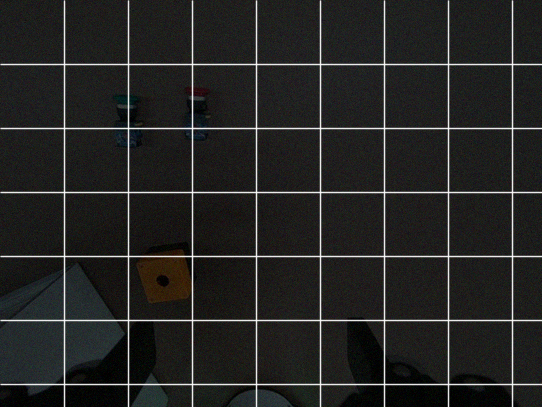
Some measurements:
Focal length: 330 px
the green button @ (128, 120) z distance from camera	20 in
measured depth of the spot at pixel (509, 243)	23 in
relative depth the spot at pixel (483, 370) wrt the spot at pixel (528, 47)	7 in
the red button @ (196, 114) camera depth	20 in
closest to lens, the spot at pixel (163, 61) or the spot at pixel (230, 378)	The spot at pixel (163, 61)
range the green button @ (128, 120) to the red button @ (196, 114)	4 in
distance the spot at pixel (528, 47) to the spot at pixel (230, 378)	31 in
